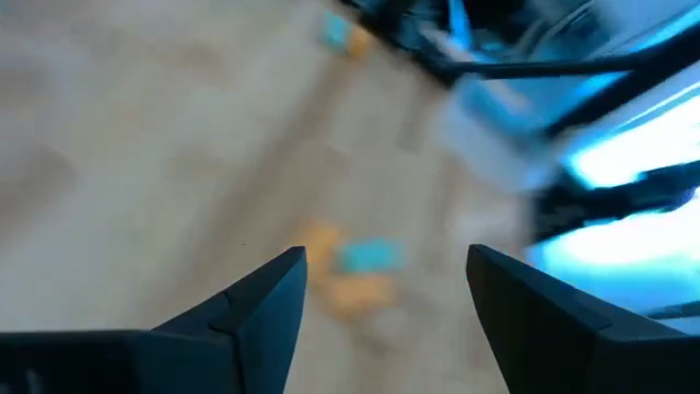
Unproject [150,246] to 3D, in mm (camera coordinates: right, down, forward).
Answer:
(-155, 35, 268)

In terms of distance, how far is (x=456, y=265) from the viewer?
1.444 feet

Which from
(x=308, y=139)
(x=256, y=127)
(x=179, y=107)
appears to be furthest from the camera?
(x=308, y=139)

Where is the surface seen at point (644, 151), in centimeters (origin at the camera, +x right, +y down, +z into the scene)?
(51.1, -8.6, 61.5)

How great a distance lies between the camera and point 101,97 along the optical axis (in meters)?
0.299

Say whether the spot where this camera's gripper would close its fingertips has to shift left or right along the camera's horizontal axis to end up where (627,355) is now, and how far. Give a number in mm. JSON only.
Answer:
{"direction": "right", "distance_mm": 30}

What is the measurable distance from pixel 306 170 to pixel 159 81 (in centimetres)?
16.4

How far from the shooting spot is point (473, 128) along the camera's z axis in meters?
0.576

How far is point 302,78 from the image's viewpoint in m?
0.445

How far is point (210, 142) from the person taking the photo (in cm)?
33.5

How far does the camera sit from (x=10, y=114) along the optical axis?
258 mm

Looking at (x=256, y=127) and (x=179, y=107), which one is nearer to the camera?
(x=179, y=107)

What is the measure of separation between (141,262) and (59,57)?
0.193 metres

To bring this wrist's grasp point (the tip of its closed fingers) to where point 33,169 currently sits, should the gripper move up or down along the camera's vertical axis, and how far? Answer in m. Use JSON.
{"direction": "up", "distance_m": 0.042}

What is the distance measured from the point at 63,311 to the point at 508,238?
0.513 m

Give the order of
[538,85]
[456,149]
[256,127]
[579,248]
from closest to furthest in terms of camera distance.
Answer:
1. [256,127]
2. [456,149]
3. [538,85]
4. [579,248]

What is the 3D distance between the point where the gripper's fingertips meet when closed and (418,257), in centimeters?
31.3

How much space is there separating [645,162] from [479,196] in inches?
13.81

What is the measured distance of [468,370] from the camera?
376mm

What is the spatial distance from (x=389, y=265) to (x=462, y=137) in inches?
10.77

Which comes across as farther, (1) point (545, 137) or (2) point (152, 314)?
(1) point (545, 137)

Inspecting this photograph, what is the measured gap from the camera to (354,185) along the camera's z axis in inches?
16.15

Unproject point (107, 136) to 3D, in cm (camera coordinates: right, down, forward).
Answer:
(-20.1, -5.3, 28.8)

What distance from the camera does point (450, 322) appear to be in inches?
15.46

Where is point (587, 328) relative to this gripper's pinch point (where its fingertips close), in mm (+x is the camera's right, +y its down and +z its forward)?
(29, 2, -51)

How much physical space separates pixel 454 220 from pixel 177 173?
0.339 meters

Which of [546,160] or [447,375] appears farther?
[546,160]
